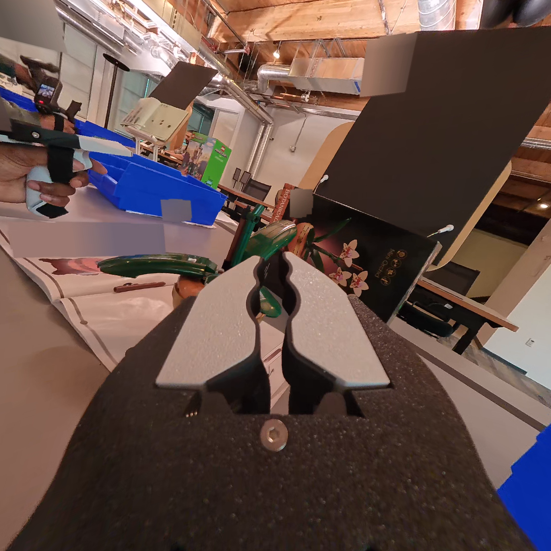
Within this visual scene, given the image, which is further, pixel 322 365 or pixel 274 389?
pixel 274 389

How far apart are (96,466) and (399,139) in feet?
1.896

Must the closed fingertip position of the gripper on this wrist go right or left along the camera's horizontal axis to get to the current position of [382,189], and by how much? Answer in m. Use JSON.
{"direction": "right", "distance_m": 0.208}

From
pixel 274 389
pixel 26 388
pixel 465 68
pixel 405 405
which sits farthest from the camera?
pixel 465 68

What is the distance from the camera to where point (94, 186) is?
1.925 feet

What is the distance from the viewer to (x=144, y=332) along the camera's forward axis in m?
0.212

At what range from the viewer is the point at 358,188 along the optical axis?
469 millimetres

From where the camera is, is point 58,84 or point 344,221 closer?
point 344,221

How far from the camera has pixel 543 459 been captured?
135mm

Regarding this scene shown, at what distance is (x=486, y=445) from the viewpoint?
0.902ft

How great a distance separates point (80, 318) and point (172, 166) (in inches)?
176.58

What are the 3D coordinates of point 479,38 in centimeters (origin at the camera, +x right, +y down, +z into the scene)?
(37.9, -43.9, 42.9)

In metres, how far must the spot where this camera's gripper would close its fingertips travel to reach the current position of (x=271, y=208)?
3.032

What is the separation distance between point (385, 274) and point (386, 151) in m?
0.289

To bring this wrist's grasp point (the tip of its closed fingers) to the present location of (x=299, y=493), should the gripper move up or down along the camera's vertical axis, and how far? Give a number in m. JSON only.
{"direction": "down", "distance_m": 0.050}

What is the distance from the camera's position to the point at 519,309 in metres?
3.386

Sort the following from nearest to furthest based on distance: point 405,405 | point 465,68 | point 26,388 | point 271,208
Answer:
point 405,405, point 26,388, point 465,68, point 271,208

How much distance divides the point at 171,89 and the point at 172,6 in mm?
4266

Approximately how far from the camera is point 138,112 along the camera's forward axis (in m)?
1.116

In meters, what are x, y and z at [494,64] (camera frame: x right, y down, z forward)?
(0.385, -0.371, 0.407)

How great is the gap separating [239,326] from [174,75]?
5.123 feet

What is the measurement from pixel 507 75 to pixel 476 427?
0.560 metres

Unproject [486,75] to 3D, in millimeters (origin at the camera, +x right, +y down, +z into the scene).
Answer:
(373, -354, 408)

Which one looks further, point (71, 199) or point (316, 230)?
point (71, 199)

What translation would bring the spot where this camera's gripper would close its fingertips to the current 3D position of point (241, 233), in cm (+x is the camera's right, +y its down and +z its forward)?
(-2.6, -2.4, 4.4)

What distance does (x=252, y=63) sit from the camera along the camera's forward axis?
497.2 centimetres

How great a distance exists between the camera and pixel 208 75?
1.077m
